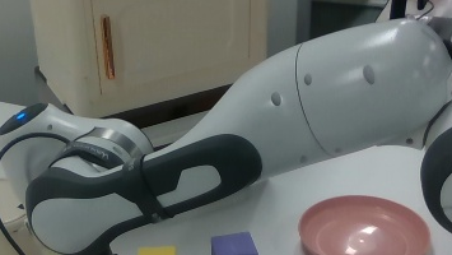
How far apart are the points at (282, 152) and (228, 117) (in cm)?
5.7
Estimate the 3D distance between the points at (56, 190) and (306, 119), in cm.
24.8
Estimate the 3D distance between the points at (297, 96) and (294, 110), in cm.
1.2
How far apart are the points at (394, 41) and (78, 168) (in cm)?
31.9
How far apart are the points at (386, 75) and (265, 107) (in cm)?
10.5
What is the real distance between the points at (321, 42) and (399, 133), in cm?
10.3
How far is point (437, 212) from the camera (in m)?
0.621
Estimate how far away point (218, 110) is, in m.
0.710
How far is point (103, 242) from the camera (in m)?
0.777
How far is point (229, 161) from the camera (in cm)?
68.9
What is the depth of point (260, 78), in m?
0.700
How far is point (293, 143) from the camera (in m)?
0.688
